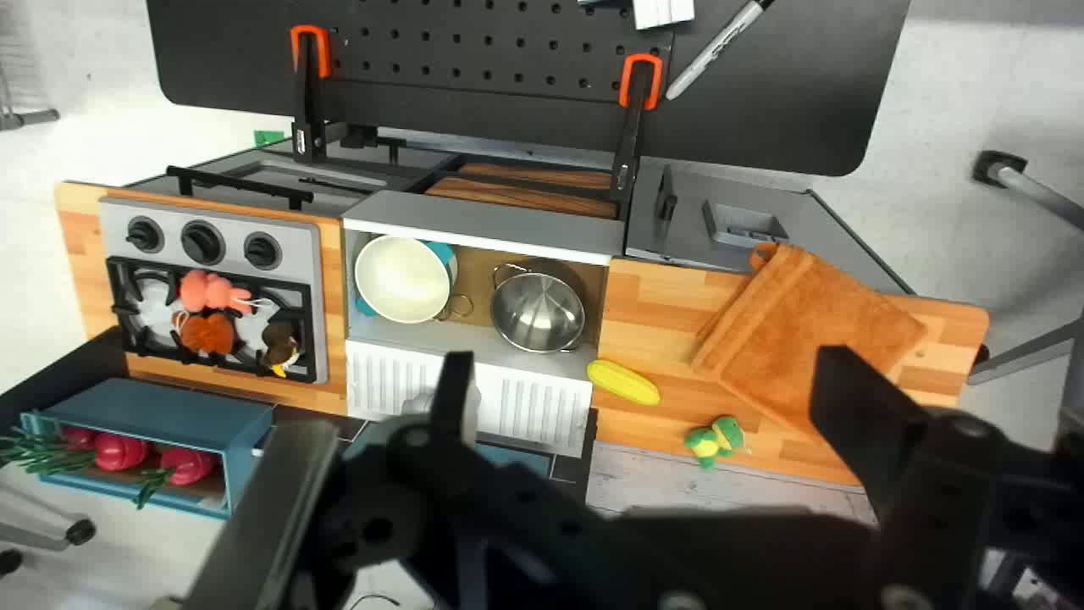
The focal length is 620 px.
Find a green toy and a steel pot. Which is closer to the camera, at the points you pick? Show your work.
Green toy: at (713, 441), depth ~ 73.9 cm
Steel pot: at (536, 306), depth ~ 81.6 cm
Depths: 73.9 < 81.6
Closer: green toy
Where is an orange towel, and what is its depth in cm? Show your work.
Location: (803, 307)
Edge pixels: (763, 412), (848, 276)
Apparent span = sqrt((848 - 763)**2 + (412 - 276)**2) = 160 px
Actual span ~ 17.6 cm
Distance = focal length * actual span / apparent span = 620 * 17.6 / 160 = 68.2 cm
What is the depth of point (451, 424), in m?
0.12
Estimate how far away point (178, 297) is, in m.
0.80
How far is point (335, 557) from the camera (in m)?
0.10
